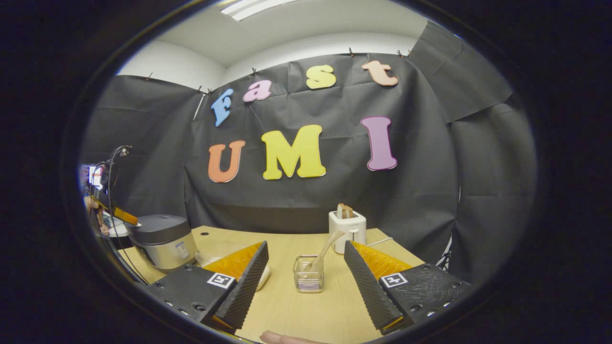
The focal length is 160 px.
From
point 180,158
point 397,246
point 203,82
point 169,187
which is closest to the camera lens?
point 397,246

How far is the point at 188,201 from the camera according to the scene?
1012mm

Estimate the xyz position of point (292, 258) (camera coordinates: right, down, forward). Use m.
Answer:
(-0.038, 0.310, 0.536)

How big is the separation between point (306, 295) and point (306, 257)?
4.92 inches

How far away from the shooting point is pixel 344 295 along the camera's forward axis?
0.928ft

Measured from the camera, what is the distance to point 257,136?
90.3cm

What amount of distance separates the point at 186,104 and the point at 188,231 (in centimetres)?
137.5

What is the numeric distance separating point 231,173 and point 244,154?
0.159 meters

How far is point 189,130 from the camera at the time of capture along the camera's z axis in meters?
1.025

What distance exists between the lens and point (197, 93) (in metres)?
1.042

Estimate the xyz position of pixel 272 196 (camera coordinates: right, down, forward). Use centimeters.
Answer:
(-16.8, 6.1, 85.3)

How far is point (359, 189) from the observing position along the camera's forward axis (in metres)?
0.730

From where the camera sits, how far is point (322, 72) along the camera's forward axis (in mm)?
780

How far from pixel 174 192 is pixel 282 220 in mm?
915

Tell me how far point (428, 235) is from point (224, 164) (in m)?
1.296

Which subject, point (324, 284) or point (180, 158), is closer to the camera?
point (324, 284)

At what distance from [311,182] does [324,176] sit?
7.6 cm

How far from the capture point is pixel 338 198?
0.761 m

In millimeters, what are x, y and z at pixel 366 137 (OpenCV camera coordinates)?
(304, -265, 687)

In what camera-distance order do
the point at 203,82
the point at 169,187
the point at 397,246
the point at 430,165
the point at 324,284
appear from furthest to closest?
the point at 203,82, the point at 169,187, the point at 430,165, the point at 397,246, the point at 324,284

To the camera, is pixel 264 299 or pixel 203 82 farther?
pixel 203 82

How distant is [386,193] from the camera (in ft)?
2.289

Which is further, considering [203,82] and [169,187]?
[203,82]
